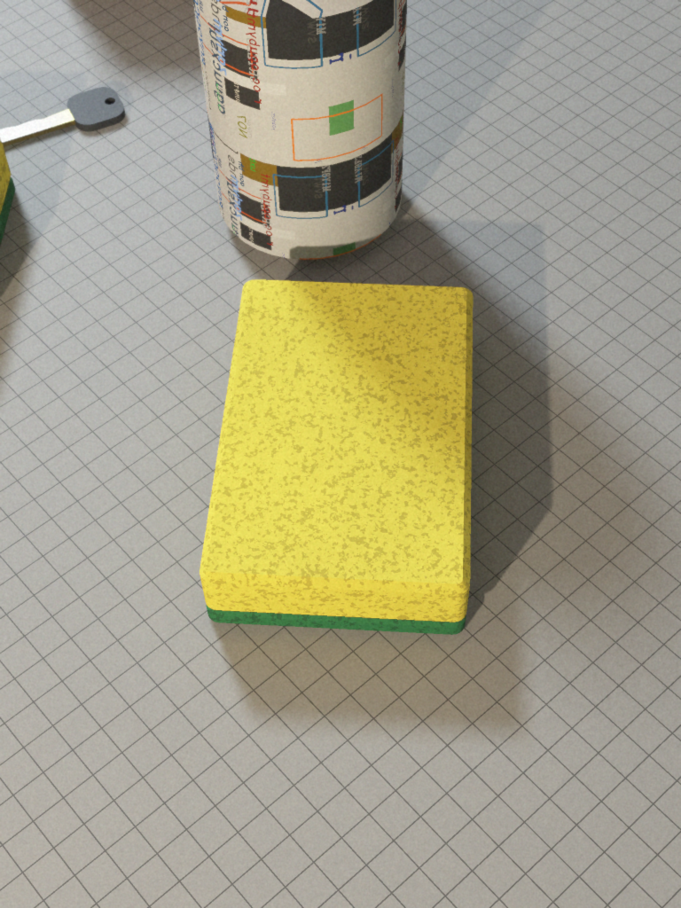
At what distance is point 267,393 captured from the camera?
371 millimetres

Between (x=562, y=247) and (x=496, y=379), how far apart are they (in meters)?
0.063

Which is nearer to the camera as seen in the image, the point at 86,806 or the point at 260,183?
the point at 86,806

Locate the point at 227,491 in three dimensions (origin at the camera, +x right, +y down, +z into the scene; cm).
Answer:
(-3.0, 1.0, 35.1)

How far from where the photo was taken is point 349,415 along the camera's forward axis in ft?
1.200

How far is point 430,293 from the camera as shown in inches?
15.46

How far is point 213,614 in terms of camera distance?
351 millimetres

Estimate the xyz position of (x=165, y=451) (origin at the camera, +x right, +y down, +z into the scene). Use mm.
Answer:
(-52, -1, 389)

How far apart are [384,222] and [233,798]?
0.651ft

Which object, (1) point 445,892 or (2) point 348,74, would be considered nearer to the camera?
(1) point 445,892

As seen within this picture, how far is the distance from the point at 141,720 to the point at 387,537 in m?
0.079

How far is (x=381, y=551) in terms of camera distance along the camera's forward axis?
33.9 centimetres

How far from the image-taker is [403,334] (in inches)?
15.08

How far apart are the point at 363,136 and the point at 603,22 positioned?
16.7 cm

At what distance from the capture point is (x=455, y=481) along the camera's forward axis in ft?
1.153

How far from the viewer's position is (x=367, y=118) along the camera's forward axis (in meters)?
0.389

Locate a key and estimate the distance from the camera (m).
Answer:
[78,113], 0.478 m

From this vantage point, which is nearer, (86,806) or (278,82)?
(86,806)
